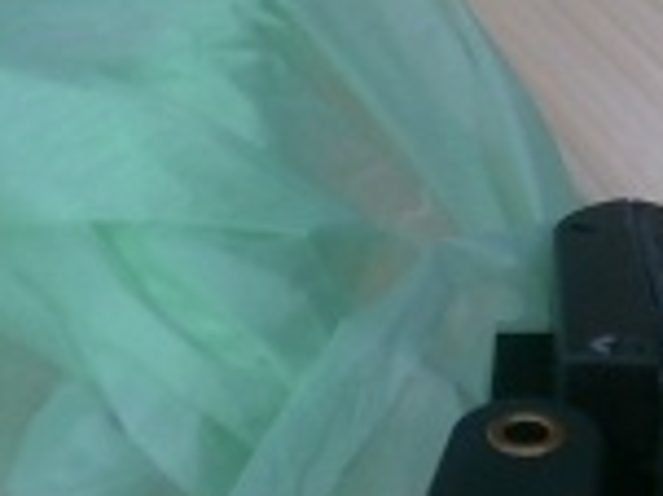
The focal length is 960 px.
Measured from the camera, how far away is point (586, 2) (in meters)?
0.29

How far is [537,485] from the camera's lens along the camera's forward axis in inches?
2.62

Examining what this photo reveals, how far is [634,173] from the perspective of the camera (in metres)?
0.26

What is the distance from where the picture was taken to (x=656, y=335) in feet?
0.27

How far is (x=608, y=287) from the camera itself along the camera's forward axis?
0.09 meters

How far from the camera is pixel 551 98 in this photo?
0.28 m

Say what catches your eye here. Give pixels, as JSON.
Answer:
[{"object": "bag", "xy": [2, 252]}]
